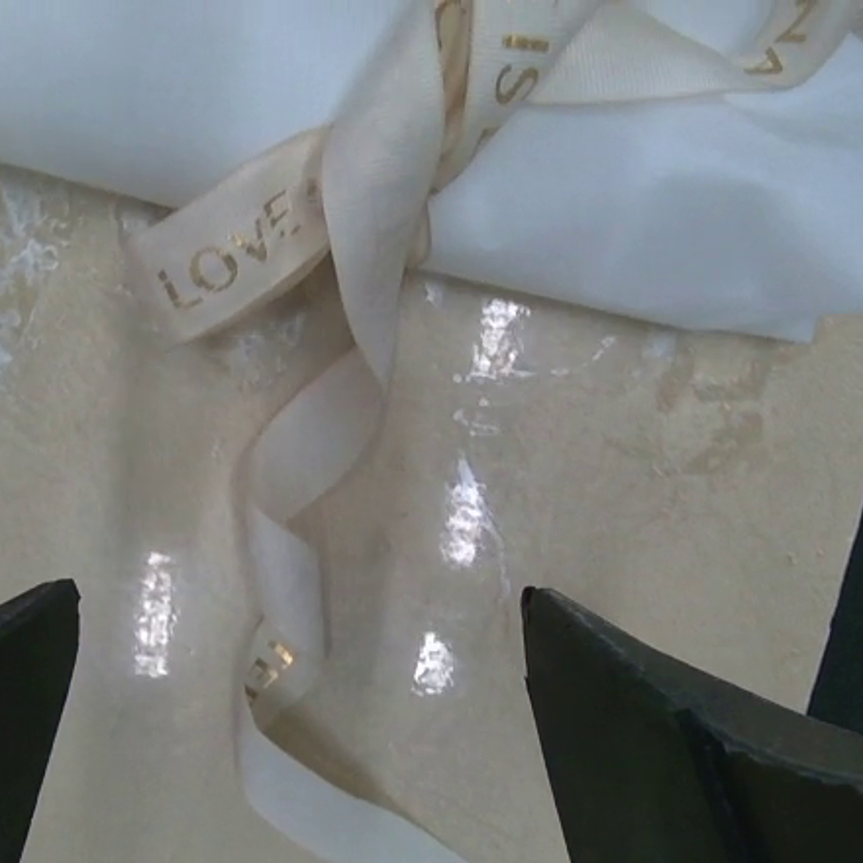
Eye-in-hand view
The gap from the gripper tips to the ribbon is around 3 inches.
